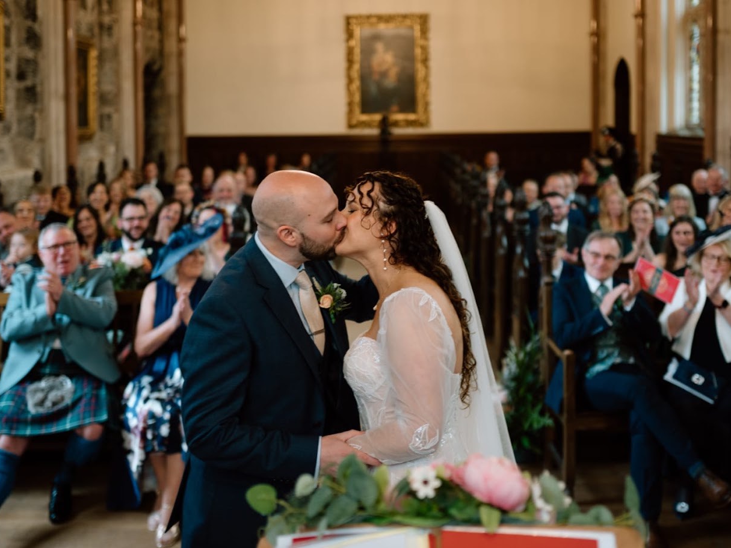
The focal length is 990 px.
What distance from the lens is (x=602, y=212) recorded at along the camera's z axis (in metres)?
7.84

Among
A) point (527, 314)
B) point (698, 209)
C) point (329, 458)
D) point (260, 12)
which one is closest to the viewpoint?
point (329, 458)

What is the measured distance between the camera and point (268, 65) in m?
20.3

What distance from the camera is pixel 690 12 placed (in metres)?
15.0

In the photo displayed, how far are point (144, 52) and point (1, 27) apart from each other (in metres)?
6.23

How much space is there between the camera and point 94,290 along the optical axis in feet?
15.9

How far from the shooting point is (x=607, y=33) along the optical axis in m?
19.3

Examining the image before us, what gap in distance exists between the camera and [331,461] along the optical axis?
8.08 feet

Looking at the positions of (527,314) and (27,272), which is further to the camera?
(527,314)

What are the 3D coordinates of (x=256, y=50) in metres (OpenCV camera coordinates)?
(-2.23, -4.56, 20.28)

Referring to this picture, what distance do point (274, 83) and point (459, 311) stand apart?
18.2 meters

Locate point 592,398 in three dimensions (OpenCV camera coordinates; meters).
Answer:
(1.11, 0.61, 4.84)

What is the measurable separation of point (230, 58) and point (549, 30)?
645 centimetres

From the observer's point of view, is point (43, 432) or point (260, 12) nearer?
point (43, 432)

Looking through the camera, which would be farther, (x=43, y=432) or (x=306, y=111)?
(x=306, y=111)

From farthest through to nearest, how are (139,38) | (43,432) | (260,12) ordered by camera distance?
1. (260,12)
2. (139,38)
3. (43,432)

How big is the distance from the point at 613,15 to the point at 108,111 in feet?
31.4

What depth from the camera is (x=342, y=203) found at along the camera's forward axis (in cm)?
1090

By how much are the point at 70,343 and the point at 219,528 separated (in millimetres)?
2346

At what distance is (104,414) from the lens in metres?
4.69

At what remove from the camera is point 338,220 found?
8.46 feet

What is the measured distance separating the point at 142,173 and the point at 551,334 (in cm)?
1048

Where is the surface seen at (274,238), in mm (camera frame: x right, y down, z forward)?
(-235, -91, 2554)
